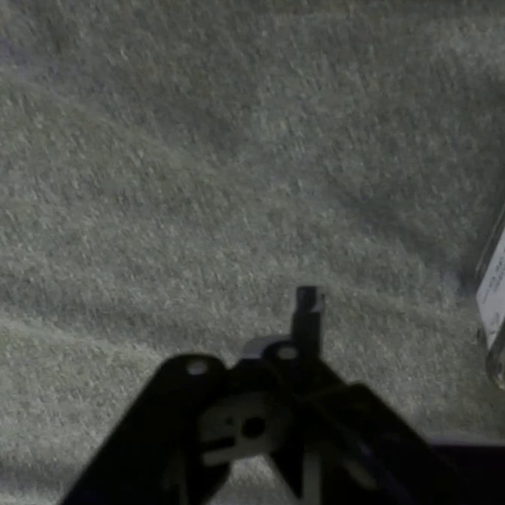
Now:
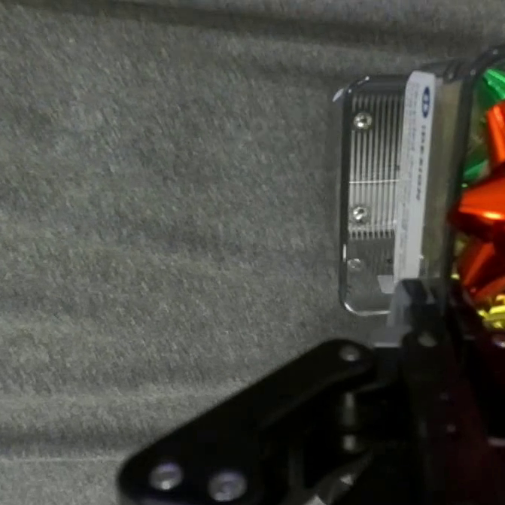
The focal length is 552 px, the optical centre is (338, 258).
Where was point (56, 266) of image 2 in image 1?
[220, 295]
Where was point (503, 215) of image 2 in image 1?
moved
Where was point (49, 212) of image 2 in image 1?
[223, 229]
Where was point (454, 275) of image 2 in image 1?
moved
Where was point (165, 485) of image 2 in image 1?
on the gripper
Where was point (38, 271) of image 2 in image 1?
[200, 300]
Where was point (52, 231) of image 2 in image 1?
[225, 251]
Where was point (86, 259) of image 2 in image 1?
[255, 288]
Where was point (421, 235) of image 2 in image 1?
moved
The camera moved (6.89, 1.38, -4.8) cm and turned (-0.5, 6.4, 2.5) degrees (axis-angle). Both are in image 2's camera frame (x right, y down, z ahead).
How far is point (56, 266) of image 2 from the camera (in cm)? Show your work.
In image 1: (220, 295)
Lens distortion: small
Without the rotation = (220, 295) rotated by (0.5, -6.4, -2.5) degrees = (155, 298)
Parallax in x = 155 - 56 = 99 px
Pixels from centre = 155 - 338 = -183 px
Depth = (focal length · move right - pixels from centre · move ahead) / parallax = (552 · 6.89 - (-183) · (-4.8)) / 99 = (3803.28 - 878.4) / 99 = 2924.88 / 99 = 29.5 cm
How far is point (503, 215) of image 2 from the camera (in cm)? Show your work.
In image 1: it moved, so can't triangulate
Estimated depth ≈ 15.3 cm
